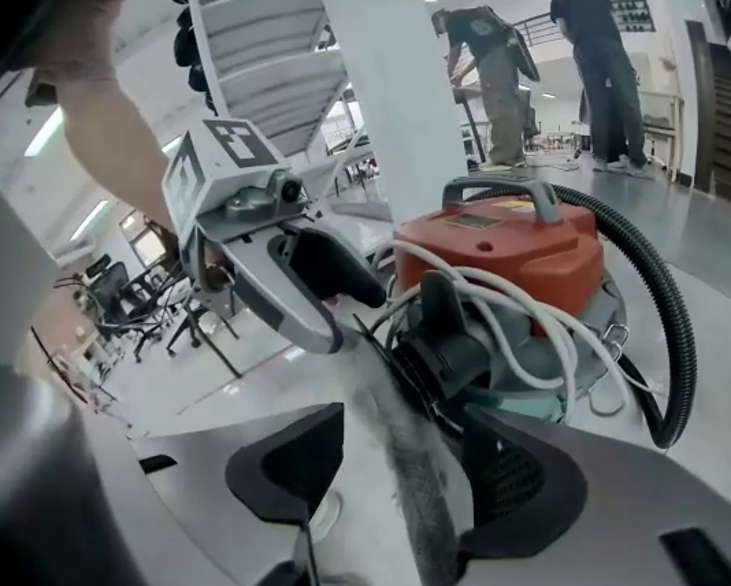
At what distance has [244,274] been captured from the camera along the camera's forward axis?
12.6 centimetres

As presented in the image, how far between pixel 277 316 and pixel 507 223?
7.81 inches

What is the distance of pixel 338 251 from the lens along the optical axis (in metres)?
0.18

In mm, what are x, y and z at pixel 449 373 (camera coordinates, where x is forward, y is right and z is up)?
(118, 53, -51)

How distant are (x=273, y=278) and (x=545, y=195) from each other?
0.22m

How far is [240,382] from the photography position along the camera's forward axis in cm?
75.6

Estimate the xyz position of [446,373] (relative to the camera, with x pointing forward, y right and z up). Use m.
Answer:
(0.119, 0.051, -0.051)

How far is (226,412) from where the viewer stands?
65.4 cm

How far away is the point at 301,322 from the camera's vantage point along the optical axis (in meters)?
0.12

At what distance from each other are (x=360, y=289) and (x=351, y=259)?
2.7cm

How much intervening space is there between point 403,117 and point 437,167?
0.20 metres

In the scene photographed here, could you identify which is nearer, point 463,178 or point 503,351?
point 503,351

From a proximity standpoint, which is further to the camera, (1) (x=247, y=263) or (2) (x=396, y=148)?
(2) (x=396, y=148)

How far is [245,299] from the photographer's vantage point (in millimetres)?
134

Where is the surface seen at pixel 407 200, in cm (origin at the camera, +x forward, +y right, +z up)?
(68.6, 14.0, 32.6)

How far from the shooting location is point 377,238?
102.8 cm

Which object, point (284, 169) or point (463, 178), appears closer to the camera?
point (284, 169)

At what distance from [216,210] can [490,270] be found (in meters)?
0.20

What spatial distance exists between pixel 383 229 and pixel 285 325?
43.25 inches

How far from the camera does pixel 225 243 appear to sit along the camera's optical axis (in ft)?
0.42

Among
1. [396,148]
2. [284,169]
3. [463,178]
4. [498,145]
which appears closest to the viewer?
[284,169]

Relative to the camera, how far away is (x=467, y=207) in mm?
221

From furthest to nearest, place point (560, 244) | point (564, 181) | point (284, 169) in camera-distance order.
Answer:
point (564, 181) → point (284, 169) → point (560, 244)
